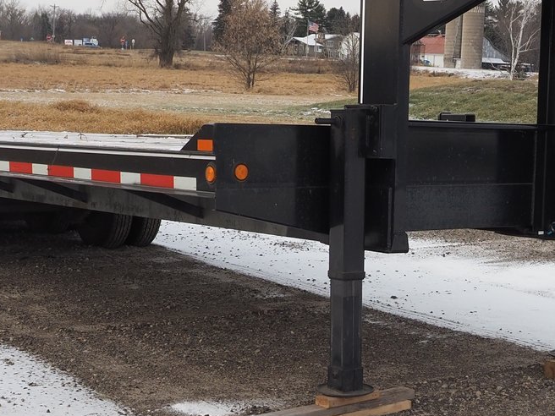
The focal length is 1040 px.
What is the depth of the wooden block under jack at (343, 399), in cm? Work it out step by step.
Endpoints: (314, 397), (380, 396)
True span: about 29.4 cm
Span in the image = sqrt((380 - 314)^2 + (397 - 396)^2) = 66 px
Distance = focal length * true span / span in the image = 1040 * 29.4 / 66 = 463.3 cm
